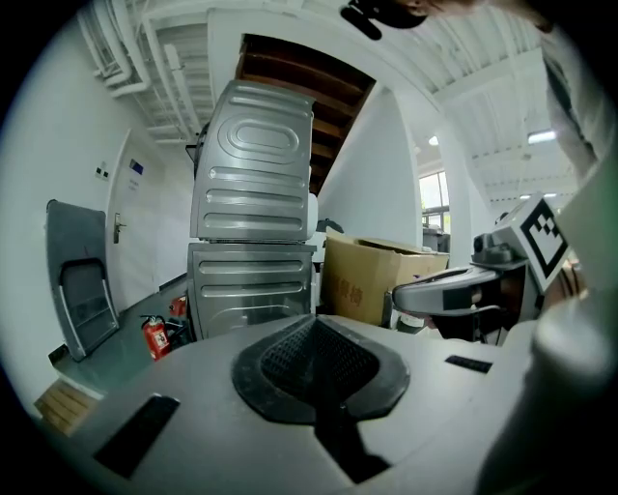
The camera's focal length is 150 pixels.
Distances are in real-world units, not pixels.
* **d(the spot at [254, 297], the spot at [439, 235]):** 170.6 centimeters
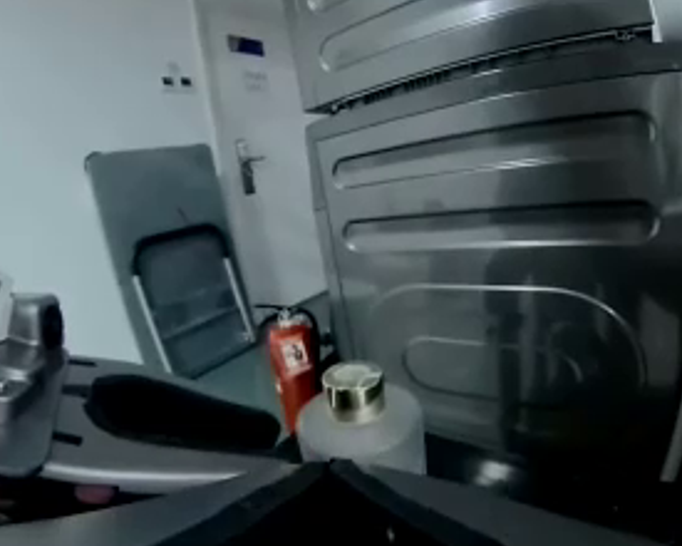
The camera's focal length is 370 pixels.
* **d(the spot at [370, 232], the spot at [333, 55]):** 25.8 centimeters
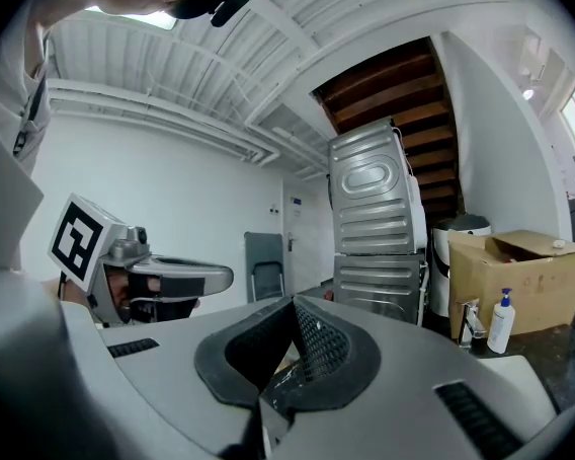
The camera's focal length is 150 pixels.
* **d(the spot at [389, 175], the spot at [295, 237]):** 215.8 centimeters
